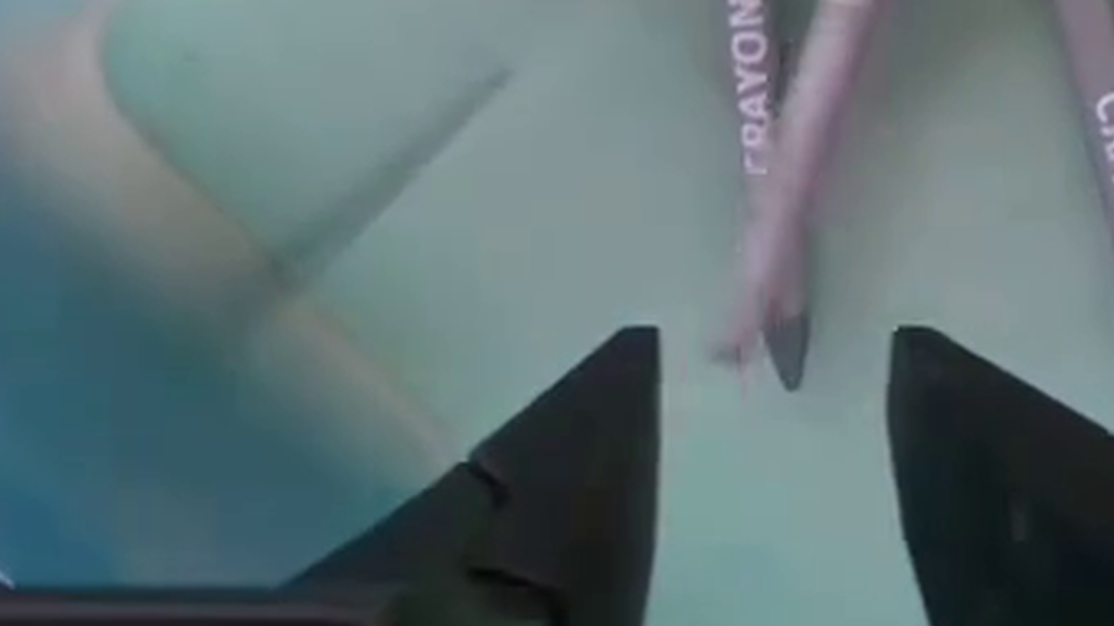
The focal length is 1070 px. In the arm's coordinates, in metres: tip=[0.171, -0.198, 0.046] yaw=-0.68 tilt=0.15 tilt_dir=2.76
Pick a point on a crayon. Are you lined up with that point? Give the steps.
Crayon: at (817, 119)
Spot straight below the gripper: (818, 164)
Offset right in the picture ≈ -0.001 m
Offset up in the picture ≈ 0.007 m
Picture right, in the arm's axes = (cos(yaw), sin(yaw)) = (cos(-0.68), sin(-0.68)) = (0.778, -0.629)
Picture up, in the arm's axes = (-sin(yaw), cos(yaw)) = (0.629, 0.778)
Move = offset right × picture right + offset up × picture up = -0.001 × (0.778, -0.629) + 0.007 × (0.629, 0.778) = (0.004, 0.006) m
New position = tip + move = (0.171, -0.198) + (0.004, 0.006) = (0.175, -0.192) m
Length of the move = √(0.004² + 0.006²) = 0.007 m
Lined up (within 0.02 m)? 0.007 < 0.02, so yes
